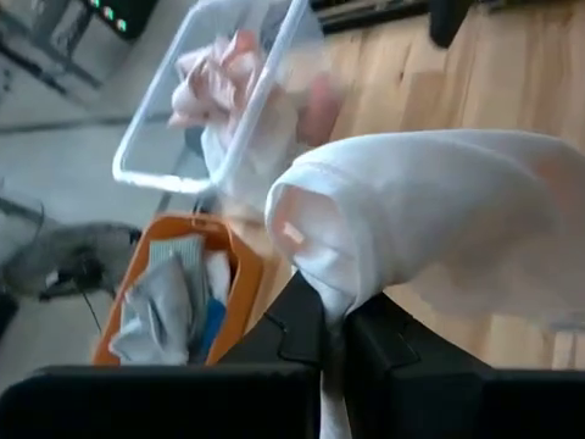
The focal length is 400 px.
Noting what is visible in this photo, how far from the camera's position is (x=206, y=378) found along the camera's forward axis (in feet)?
0.112

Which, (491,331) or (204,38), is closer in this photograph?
(491,331)

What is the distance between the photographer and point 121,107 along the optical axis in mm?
2706

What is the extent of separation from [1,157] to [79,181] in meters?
1.505

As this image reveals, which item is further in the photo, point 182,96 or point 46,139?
point 46,139

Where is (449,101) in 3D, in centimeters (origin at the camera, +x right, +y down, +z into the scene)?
(16.7, -12.6, 42.2)

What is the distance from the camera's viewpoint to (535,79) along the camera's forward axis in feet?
1.252

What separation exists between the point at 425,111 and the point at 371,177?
1.257 feet

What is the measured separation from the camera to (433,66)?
452 millimetres

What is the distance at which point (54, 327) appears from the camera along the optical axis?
83.66 inches

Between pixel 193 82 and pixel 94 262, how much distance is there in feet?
4.642

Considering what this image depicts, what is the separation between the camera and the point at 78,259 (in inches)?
60.86

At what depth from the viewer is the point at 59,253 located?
1445 mm

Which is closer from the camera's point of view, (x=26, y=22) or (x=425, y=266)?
(x=425, y=266)

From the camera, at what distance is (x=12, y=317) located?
240.8 cm

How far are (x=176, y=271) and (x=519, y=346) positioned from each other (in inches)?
12.37

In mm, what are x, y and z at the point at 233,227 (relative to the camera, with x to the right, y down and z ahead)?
(-76, 10, 508)

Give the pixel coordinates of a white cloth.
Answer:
[469,220]
